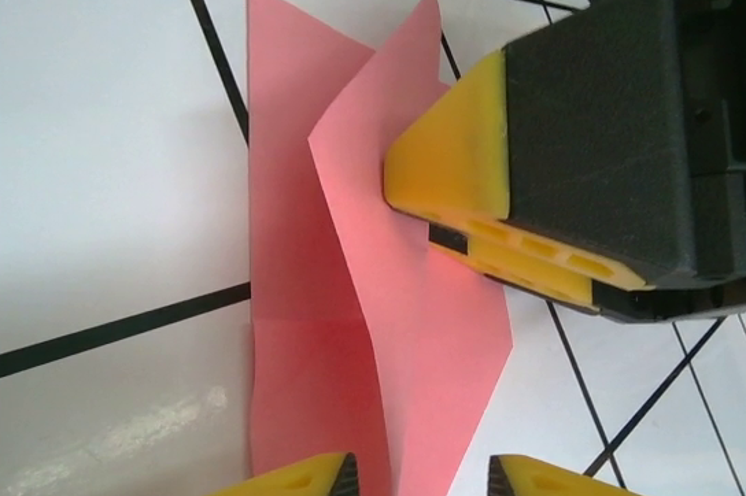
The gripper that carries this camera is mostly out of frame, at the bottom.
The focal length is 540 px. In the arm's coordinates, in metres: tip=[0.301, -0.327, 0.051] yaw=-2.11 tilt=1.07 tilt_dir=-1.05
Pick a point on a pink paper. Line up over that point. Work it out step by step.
Pink paper: at (391, 347)
Spot straight below the gripper: (299, 487)
Error right in the picture: about 0.017 m
Error up in the picture: about 0.034 m
Picture right, in the arm's axes = (cos(yaw), sin(yaw)) = (cos(-2.11), sin(-2.11)) = (-0.513, -0.858)
Picture up, in the arm's axes = (-sin(yaw), cos(yaw)) = (0.858, -0.513)
Move = error right * picture right + error up * picture up = 0.017 * (-0.513, -0.858) + 0.034 * (0.858, -0.513) = (0.020, -0.032) m
Goal = tip + move = (0.301, -0.327) + (0.020, -0.032) = (0.321, -0.359) m
Length of the move = sqrt(0.020^2 + (-0.032)^2) = 0.038 m
Lined up before moving (within 0.02 m)? 0.038 >= 0.02, so no
